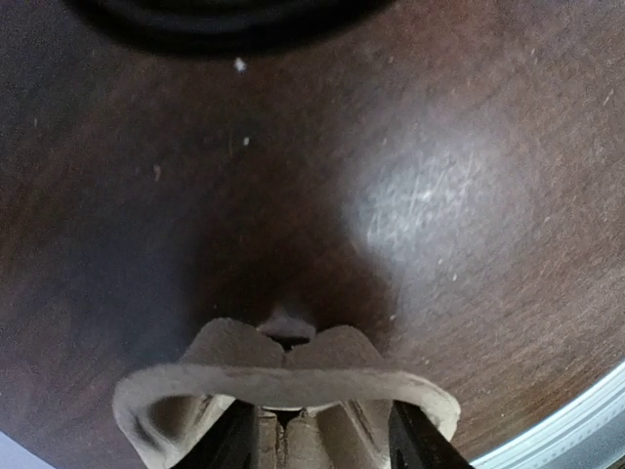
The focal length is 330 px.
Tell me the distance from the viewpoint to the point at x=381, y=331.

12.3 cm.

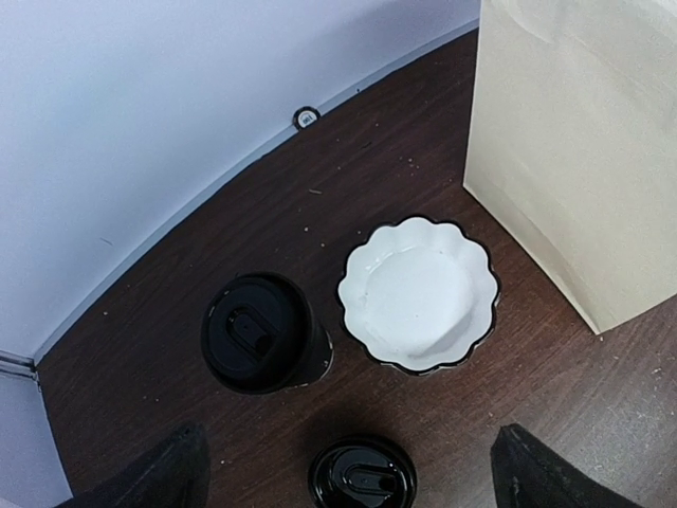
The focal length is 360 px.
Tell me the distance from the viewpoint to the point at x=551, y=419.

26.5 cm.

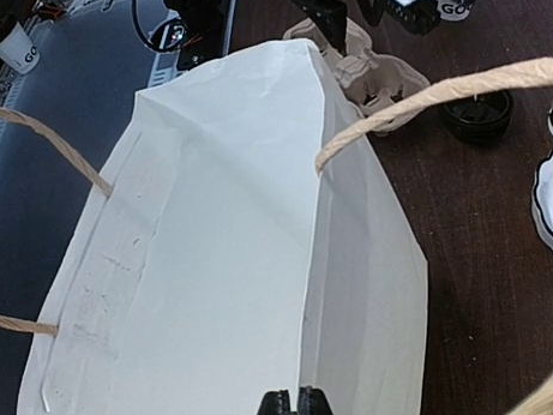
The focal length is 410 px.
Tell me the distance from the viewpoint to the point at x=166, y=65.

60.2 cm.

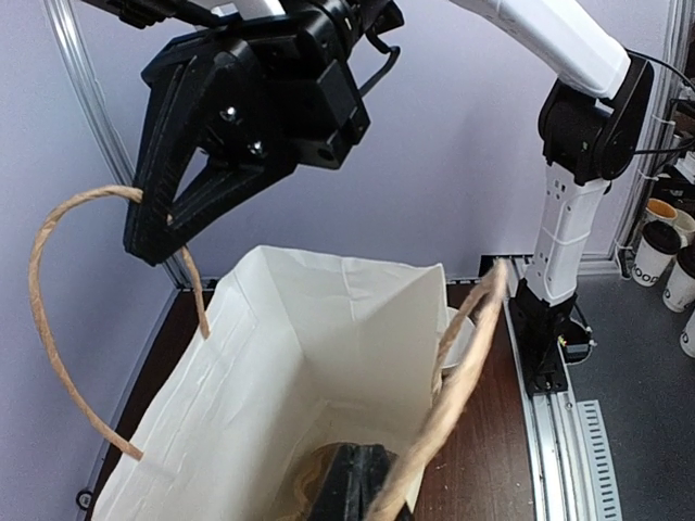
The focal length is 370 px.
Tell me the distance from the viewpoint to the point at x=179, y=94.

11.6 cm.

